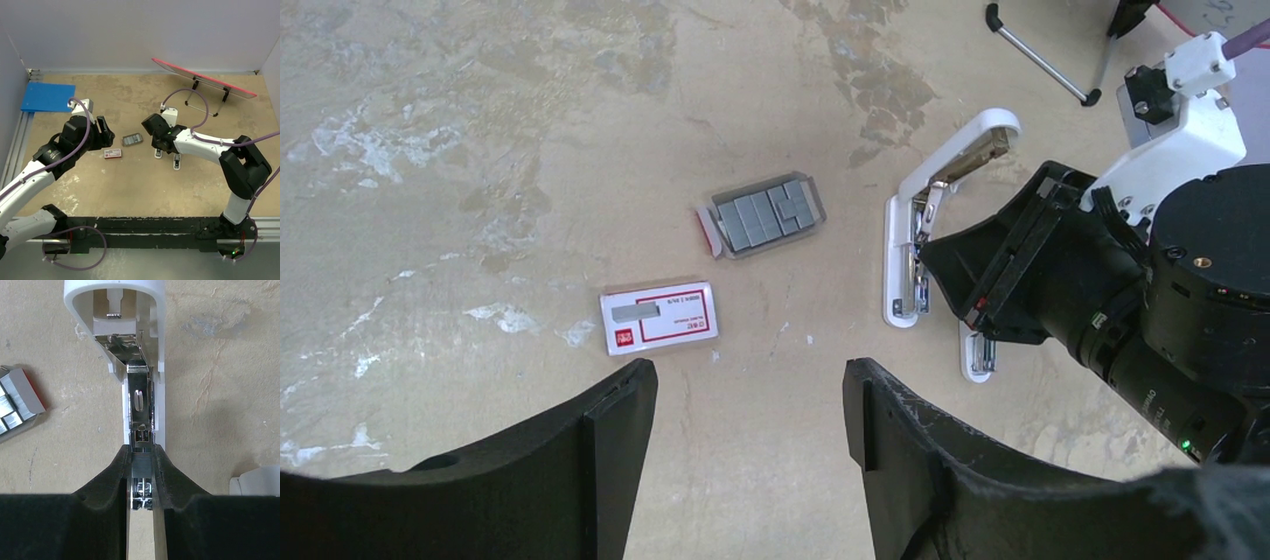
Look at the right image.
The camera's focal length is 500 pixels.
The distance from the camera to the open grey tray located at (764, 214) is 35.2 cm.
The real-world distance between the red-and-white box located at (658, 319) and the open grey tray located at (764, 214) is approximately 10.4 cm.
Relative to the camera, the point at (1093, 397) sits at a depth of 47.9 cm.
From the point at (1221, 425) to the point at (1229, 76) it is 14.1 cm.
The segment joining the point at (904, 424) and the point at (650, 56) has a length of 32.6 cm.
As far as I can tell, the point at (650, 56) is 34.0 cm from the camera.
